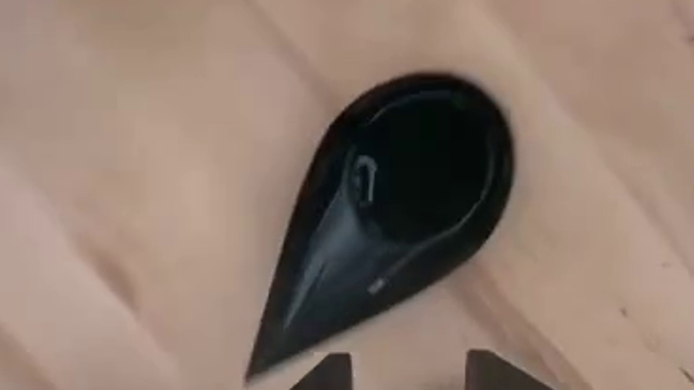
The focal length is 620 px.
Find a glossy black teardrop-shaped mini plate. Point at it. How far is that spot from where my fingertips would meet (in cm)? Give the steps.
Where the fingertips would meet: at (416, 376), depth: about 10.9 cm
Glossy black teardrop-shaped mini plate: at (411, 171), depth: about 16.4 cm
Forward = object depth - fingertip depth = 16.4 - 10.9 = 5.5 cm
Right of the fingertips: about 0.4 cm
Down from the fingertips: about -4.5 cm
Total distance = sqrt(forward^2 + right^2 + down^2) = sqrt(5.5^2 + 0.4^2 + (-4.5)^2) = 7.1 cm
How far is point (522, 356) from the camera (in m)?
0.18
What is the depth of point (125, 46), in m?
0.18
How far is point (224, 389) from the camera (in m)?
0.20
